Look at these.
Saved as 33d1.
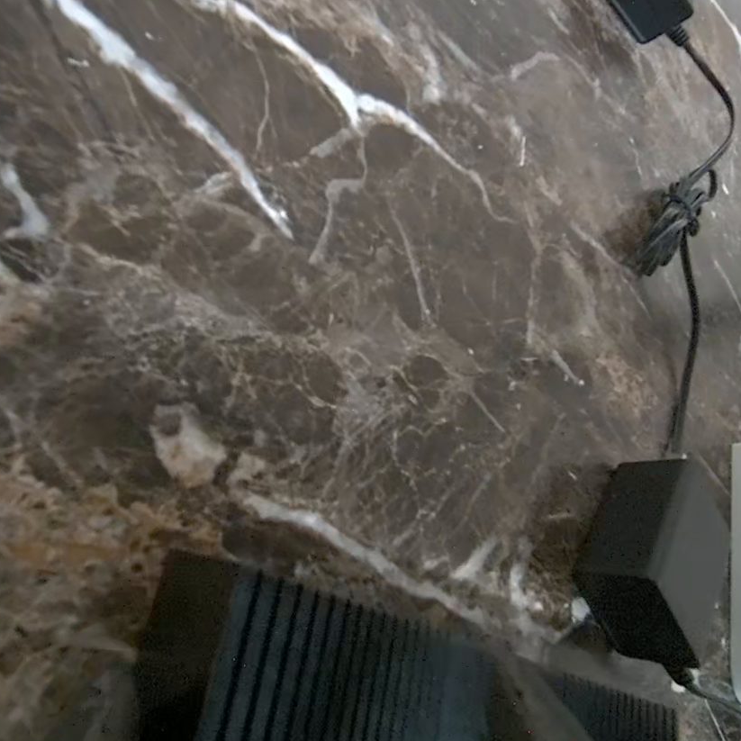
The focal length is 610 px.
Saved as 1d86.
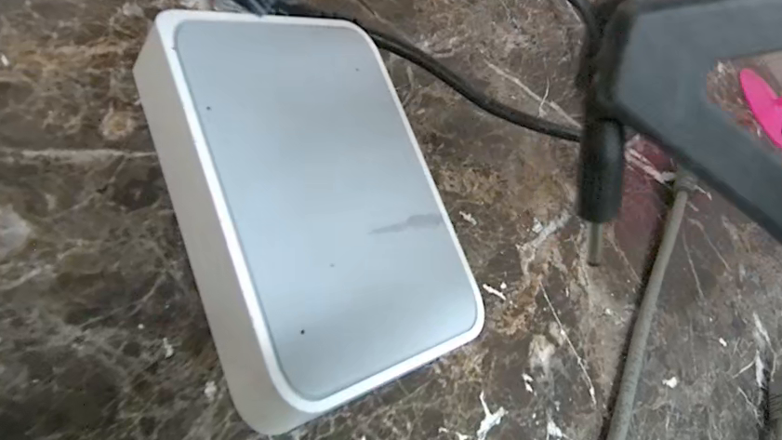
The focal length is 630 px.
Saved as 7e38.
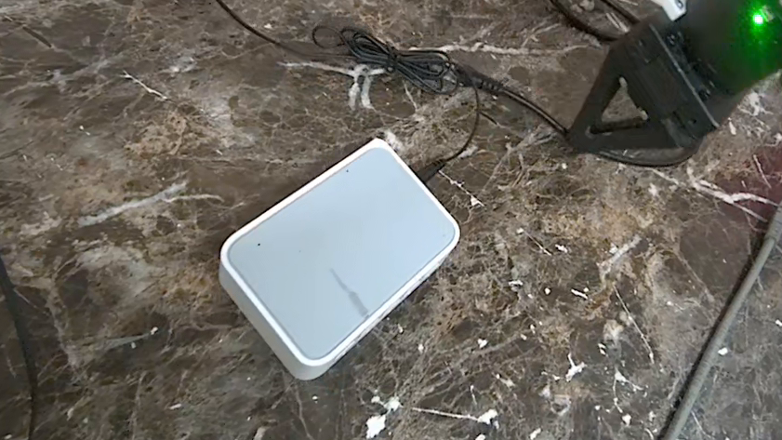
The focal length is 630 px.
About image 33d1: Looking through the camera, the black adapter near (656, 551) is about 18 cm away.
